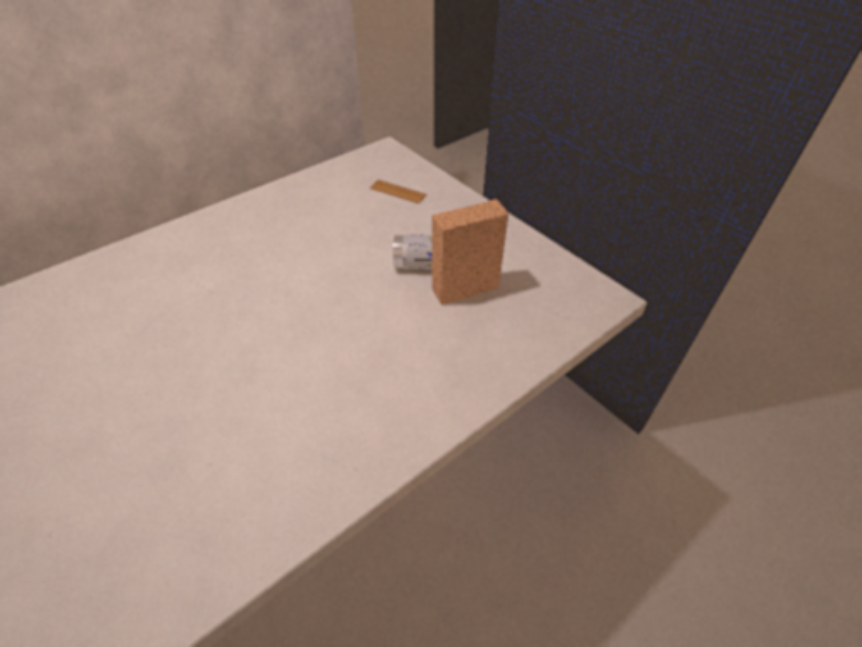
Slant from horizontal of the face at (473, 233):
90 degrees
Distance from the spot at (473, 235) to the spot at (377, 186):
35.7 centimetres
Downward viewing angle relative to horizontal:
47 degrees
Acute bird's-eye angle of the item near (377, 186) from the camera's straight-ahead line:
62 degrees
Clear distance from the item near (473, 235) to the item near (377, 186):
21.9 centimetres
